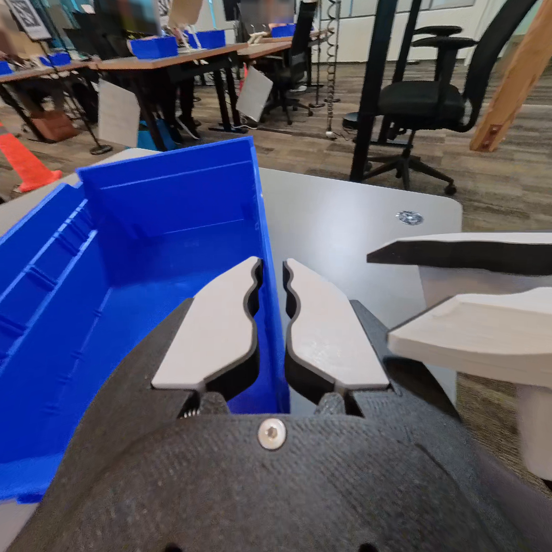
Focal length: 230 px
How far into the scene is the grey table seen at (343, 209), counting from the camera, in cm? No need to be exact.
Roughly 35cm from the viewpoint.
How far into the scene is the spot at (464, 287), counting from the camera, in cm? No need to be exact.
Roughly 13cm from the viewpoint.
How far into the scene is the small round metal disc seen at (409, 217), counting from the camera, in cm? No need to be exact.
Roughly 33cm from the viewpoint.
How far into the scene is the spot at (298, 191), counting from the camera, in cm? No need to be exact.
Roughly 40cm from the viewpoint.
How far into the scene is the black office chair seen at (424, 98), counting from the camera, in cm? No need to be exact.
Roughly 121cm from the viewpoint.
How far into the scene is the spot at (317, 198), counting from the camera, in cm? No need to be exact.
Roughly 38cm from the viewpoint.
